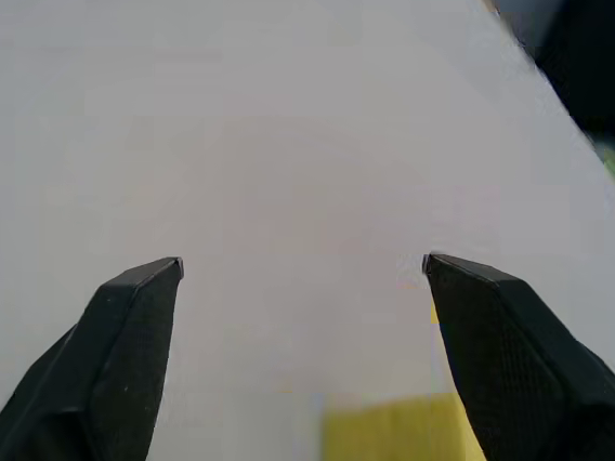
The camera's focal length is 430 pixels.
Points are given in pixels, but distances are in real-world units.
Distance between the point at (147, 376) and the point at (319, 436) please
No need to be exact.
Approximately 3 inches.
Distance between the point at (114, 293) and the point at (319, 410) please
No need to be exact.
Approximately 3 inches.
Distance between the point at (493, 295) and the point at (301, 430) please
No need to be exact.
Approximately 3 inches.
Which one is farther, camera-wise: the point at (114, 293) or the point at (319, 436)?
That would be the point at (319, 436).
Camera-wise, the point at (147, 376) or the point at (301, 430), which is closer?
The point at (147, 376) is closest.
How far is the point at (319, 410) from me, looking through this camera? No need to be exact.
Roughly 5 inches.
